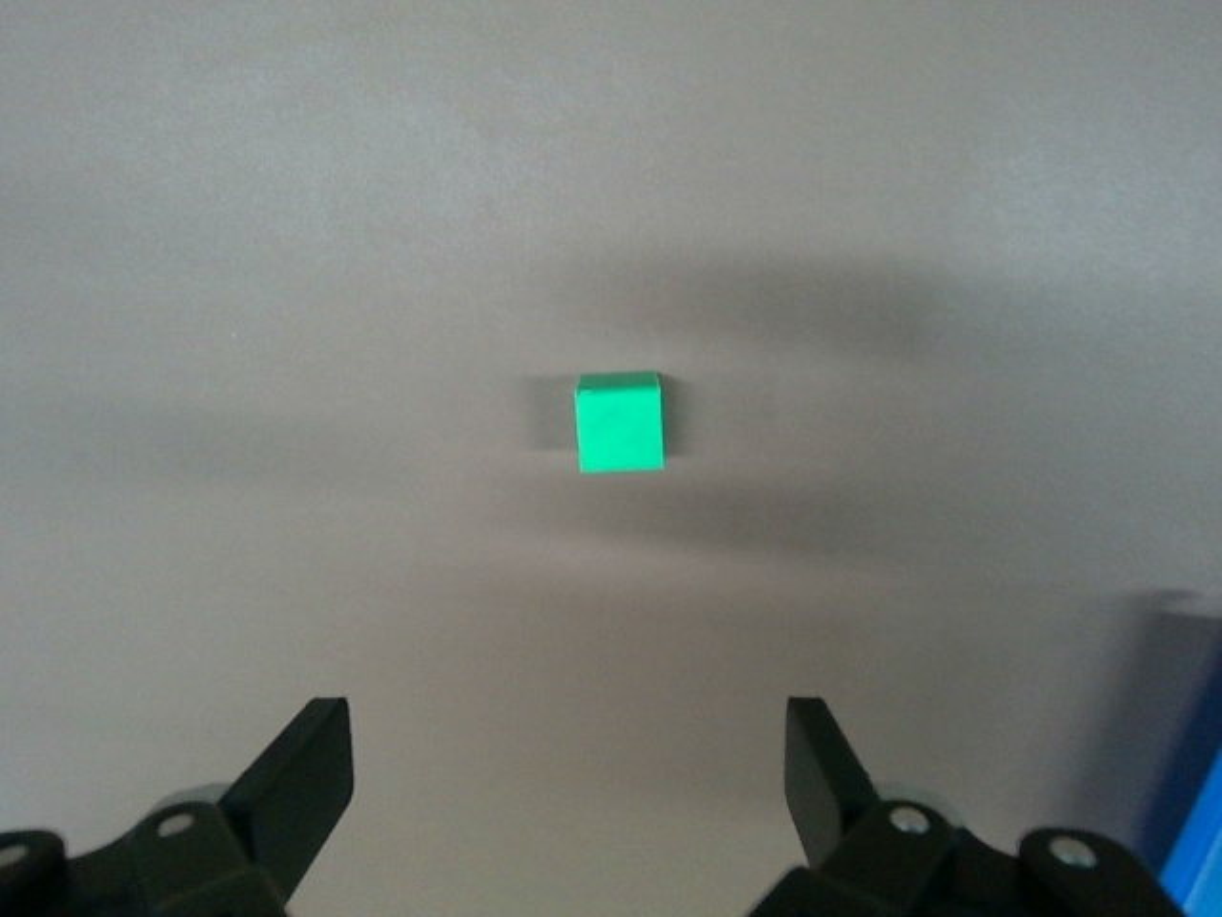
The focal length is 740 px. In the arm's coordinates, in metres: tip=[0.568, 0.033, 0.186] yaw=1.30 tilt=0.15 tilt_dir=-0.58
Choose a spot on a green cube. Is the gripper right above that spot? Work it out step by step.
Green cube: at (617, 405)
Spot straight below the gripper: (611, 511)
Offset right in the image ≈ 0.007 m
Offset up in the image ≈ 0.055 m
Image right, in the arm's axes = (cos(yaw), sin(yaw)) = (cos(1.30), sin(1.30)) = (0.267, 0.964)
Image up, in the arm's axes = (-sin(yaw), cos(yaw)) = (-0.964, 0.267)
Move = offset right × image right + offset up × image up = 0.007 × (0.267, 0.964) + 0.055 × (-0.964, 0.267) = (-0.051, 0.021) m
New position = tip + move = (0.568, 0.033) + (-0.051, 0.021) = (0.517, 0.054) m
Distance to move = √((-0.051)² + 0.021²) = 0.055 m
Lined up (within 0.02 m)? 0.055 ≥ 0.02, so no
